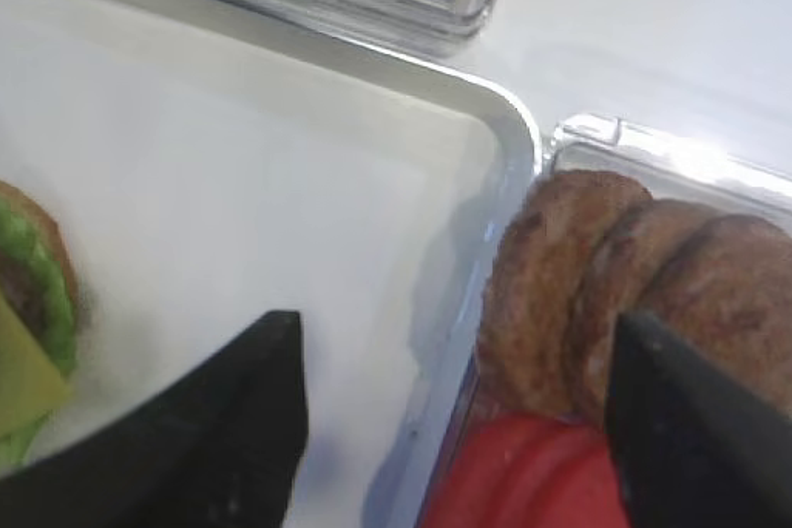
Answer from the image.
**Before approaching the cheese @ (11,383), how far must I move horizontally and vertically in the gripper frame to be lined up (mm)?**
left 149, down 79

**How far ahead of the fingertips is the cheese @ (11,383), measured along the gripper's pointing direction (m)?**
0.113

